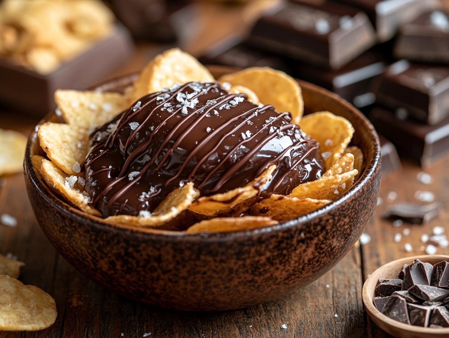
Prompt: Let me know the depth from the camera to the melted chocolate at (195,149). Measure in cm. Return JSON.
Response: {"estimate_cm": 35.6}

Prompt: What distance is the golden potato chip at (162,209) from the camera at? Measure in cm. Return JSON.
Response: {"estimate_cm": 35.3}

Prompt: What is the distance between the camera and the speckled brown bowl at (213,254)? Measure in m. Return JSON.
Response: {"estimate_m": 0.328}

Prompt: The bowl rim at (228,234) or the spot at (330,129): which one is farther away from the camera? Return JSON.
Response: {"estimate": "spot at (330,129)"}

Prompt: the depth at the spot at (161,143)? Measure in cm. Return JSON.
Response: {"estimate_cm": 36.2}

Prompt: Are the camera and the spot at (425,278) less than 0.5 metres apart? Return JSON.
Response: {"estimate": true}

